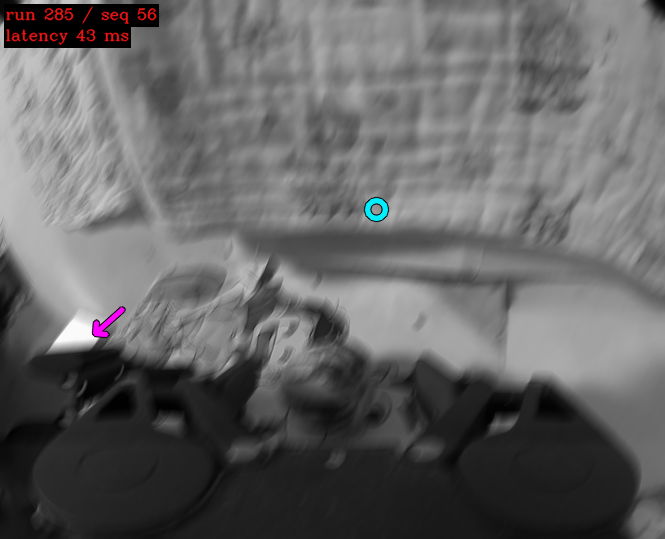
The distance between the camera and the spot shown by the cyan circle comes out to 6.9 inches.
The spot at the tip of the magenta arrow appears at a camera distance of 29.7 inches.
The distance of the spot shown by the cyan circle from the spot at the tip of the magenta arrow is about 39.0 inches.
